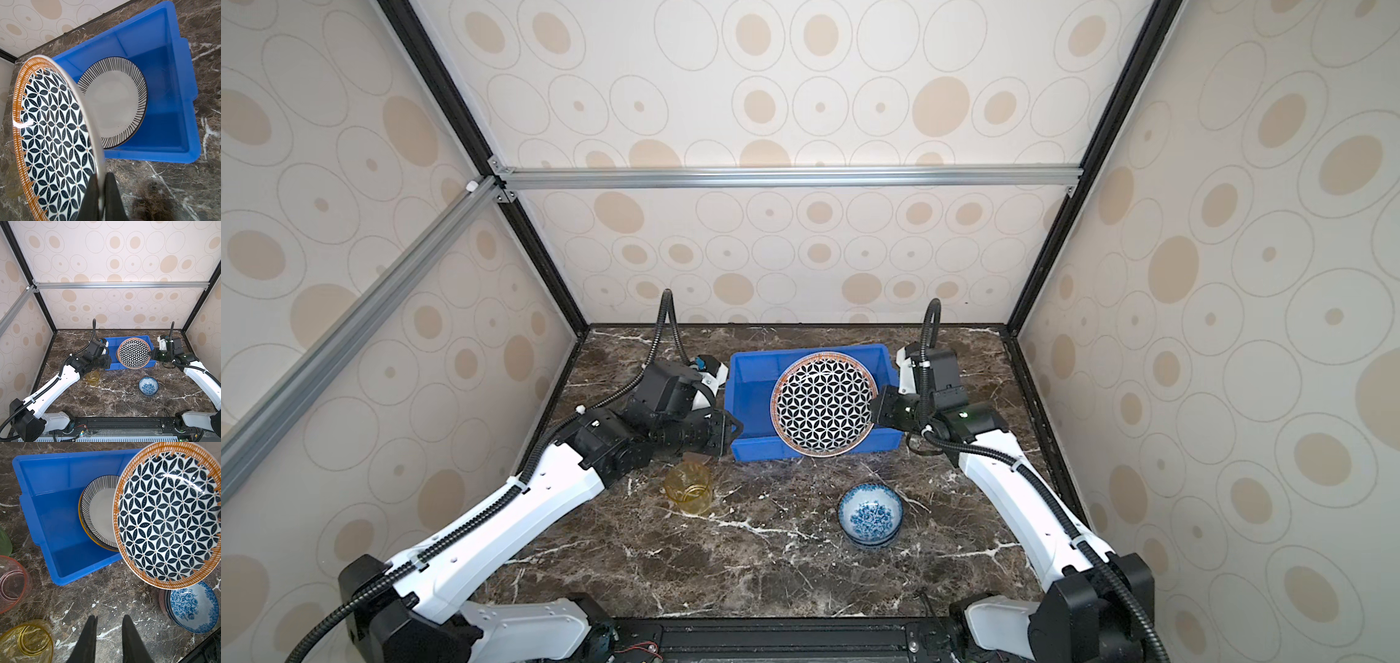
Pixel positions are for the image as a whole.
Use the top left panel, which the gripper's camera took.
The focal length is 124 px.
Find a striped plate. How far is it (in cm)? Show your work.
Position in the image: (114, 103)
Edges: (102, 59), (133, 135)
Size in pixels = sqrt((133 - 102)^2 + (135 - 59)^2) = 82 px
Real size ≈ 18.9 cm
Distance from the camera = focal length * real size / size in pixels = 124 * 18.9 / 82 = 28.6 cm
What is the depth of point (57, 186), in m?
0.18
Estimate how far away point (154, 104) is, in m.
0.28
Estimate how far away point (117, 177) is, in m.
0.29
